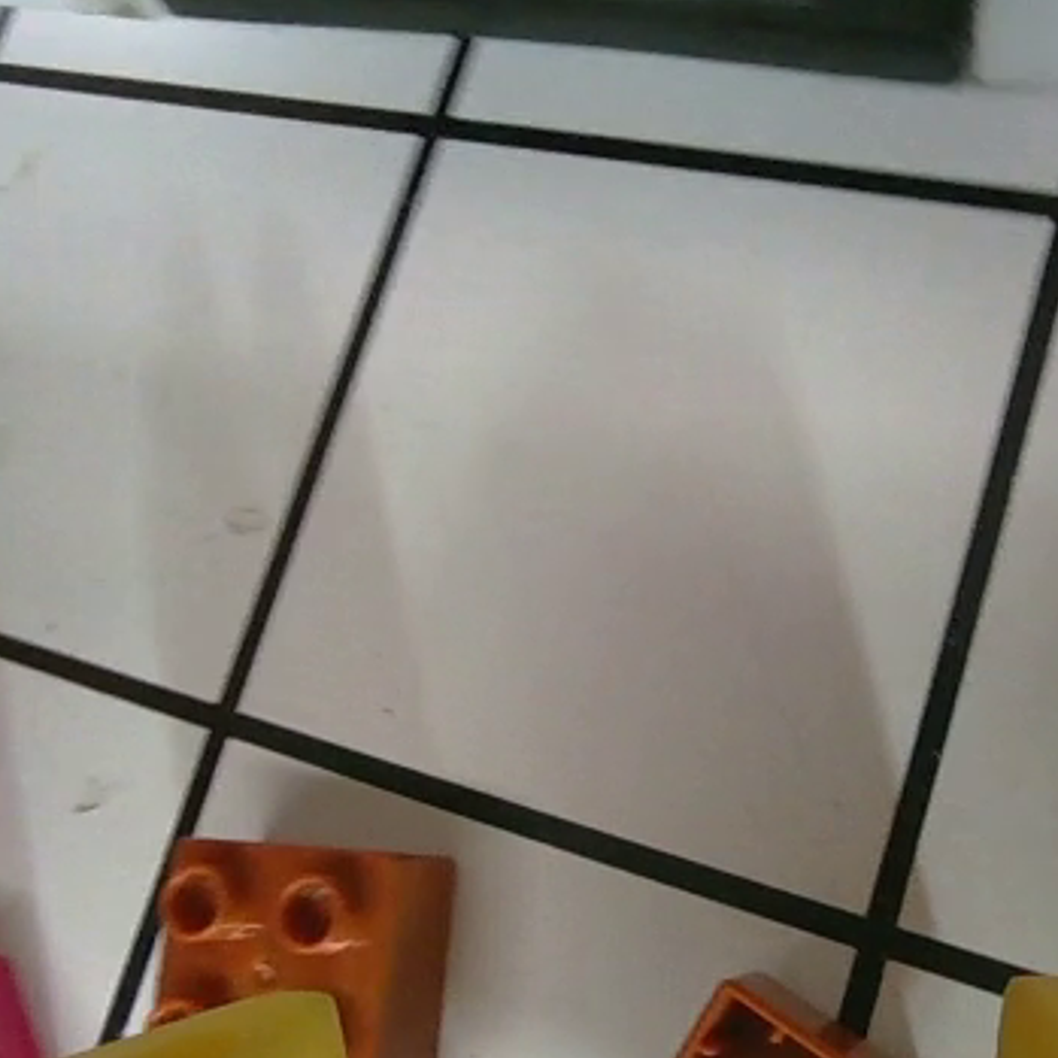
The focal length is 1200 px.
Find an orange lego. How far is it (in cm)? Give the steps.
Position in the image: (265, 917)
Edges: (161, 965), (441, 991)
Apparent size = √((441 - 161)² + (991 - 965)²) = 281 px
True size ≈ 3.5 cm
Depth = focal length · true size / apparent size = 1200 · 3.5 / 281 = 14.9 cm
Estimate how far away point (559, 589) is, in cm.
16.9
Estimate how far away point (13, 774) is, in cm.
18.7
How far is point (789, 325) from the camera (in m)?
0.168
